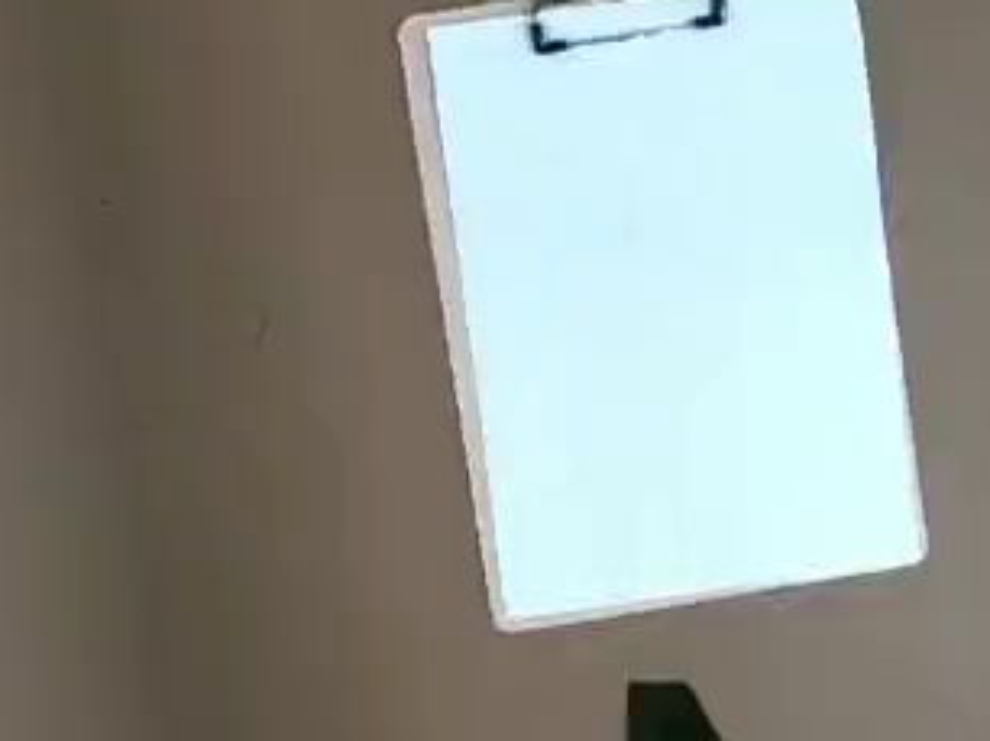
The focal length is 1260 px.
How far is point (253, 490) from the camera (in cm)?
62.6
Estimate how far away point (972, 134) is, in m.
0.621
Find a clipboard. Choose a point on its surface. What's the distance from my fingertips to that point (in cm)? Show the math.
Where the fingertips would meet: at (268, 693), depth ≈ 15.6 cm
Clipboard: at (645, 143), depth ≈ 61.8 cm
Forward = object depth − fingertip depth = 61.8 − 15.6 = 46.2 cm
Right of the fingertips ≈ 16.0 cm
Down from the fingertips ≈ -10.9 cm
Total distance = √(forward² + right² + down²) = √(46.2² + 16.0² + (-10.9)²) = 50.1 cm
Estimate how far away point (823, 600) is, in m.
0.629
